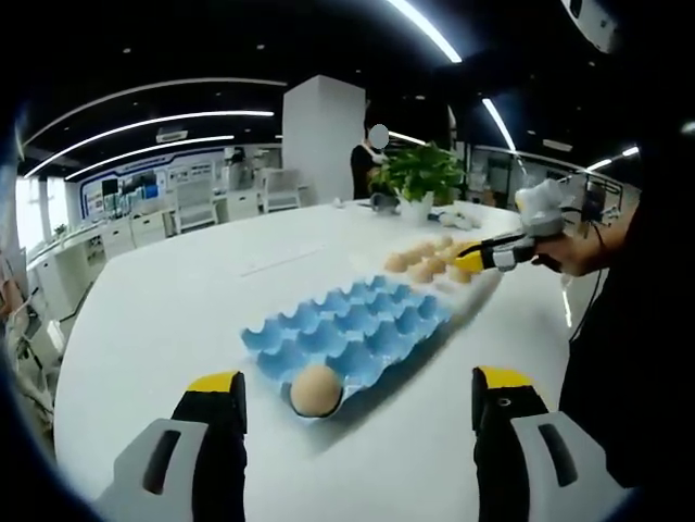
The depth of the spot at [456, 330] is 0.292 m.
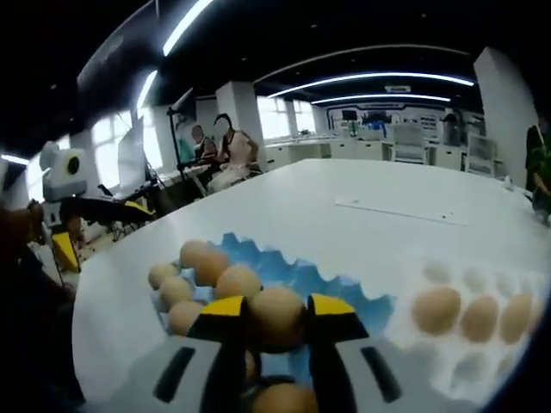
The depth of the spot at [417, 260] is 0.178 m.
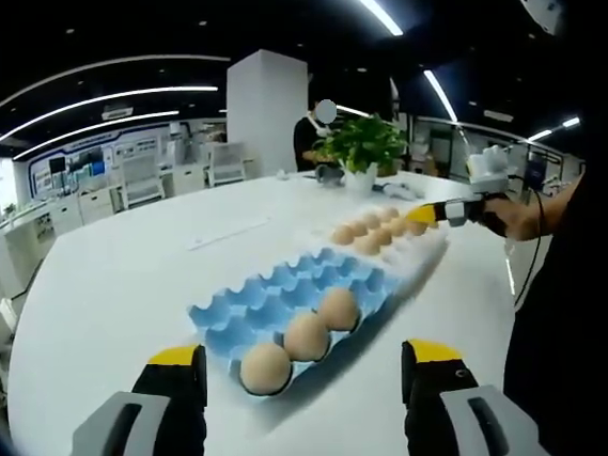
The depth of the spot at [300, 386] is 0.172 m.
